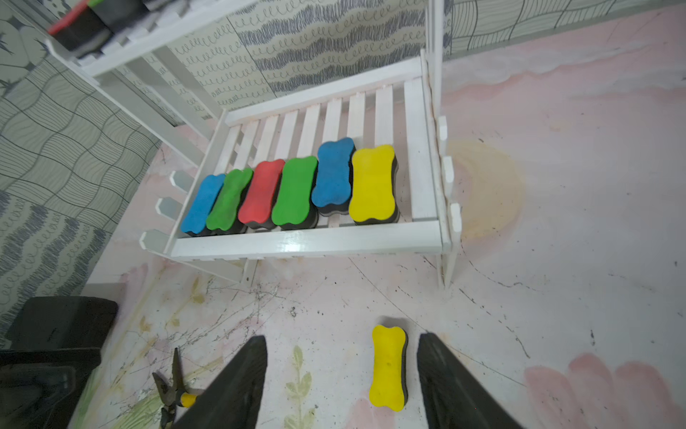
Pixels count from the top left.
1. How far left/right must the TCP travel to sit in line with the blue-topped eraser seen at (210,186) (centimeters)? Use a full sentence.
The arm's lateral step to align the jaws with the blue-topped eraser seen at (210,186) is 15.1 centimetres left.
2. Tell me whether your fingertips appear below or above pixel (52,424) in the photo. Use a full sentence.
The fingertips appear above pixel (52,424) in the photo.
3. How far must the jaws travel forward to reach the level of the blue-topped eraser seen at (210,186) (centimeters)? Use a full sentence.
Projected onto the approach axis, the distance from the fingertips to the blue-topped eraser seen at (210,186) comes to 19.6 centimetres.
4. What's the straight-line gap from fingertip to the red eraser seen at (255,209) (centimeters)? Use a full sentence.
The gap between the jaw tips and the red eraser seen at (255,209) is about 16.9 centimetres.
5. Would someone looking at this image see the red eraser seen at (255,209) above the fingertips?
Yes.
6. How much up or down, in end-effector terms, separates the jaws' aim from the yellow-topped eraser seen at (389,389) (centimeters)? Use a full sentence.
Viewed through the wrist-mounted camera, the yellow-topped eraser seen at (389,389) is displaced vertically from the gripper's boresight by 17.3 centimetres down.
